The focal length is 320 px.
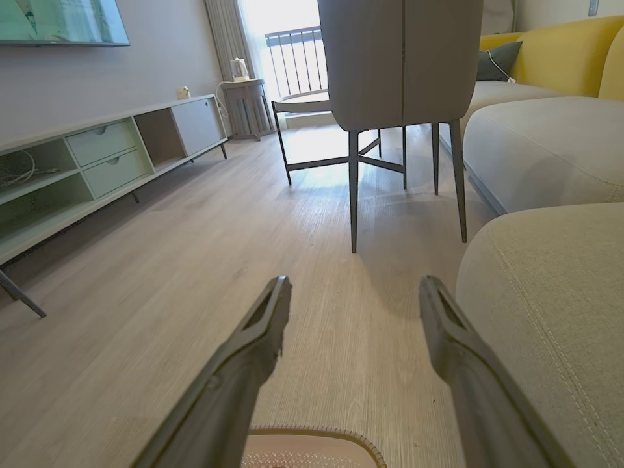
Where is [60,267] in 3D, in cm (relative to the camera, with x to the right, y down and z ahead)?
(-112.6, 15.1, 156.0)

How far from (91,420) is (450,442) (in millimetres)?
757

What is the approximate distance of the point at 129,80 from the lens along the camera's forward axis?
7.991 feet

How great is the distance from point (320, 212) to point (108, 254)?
99.0 centimetres

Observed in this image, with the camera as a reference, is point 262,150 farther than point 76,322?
Yes

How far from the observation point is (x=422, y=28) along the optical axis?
29.29 inches

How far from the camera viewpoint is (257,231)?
1.478m

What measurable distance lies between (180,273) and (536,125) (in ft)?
4.355

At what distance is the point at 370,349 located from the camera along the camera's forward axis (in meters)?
0.743

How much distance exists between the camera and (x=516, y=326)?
32.3 cm

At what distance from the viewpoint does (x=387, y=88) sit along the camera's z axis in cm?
85.2

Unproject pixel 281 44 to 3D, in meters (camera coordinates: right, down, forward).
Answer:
(-0.339, -2.113, 3.599)

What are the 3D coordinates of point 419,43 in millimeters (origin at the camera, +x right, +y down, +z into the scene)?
(268, -476, 766)

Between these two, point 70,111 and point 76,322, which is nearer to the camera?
point 76,322

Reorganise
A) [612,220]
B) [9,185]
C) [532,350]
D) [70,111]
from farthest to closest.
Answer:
[70,111] > [9,185] > [612,220] > [532,350]

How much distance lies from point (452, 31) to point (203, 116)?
228.0 centimetres

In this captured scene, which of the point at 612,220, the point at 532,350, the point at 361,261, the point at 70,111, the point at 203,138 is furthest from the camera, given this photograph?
the point at 203,138

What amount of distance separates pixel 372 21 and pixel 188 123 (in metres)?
1.998

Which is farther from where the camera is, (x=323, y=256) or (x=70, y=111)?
(x=70, y=111)

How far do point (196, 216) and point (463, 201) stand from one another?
137.2 centimetres

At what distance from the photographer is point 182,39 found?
3054 millimetres

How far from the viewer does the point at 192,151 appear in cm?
246.3

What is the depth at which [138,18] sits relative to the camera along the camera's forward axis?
255.7cm
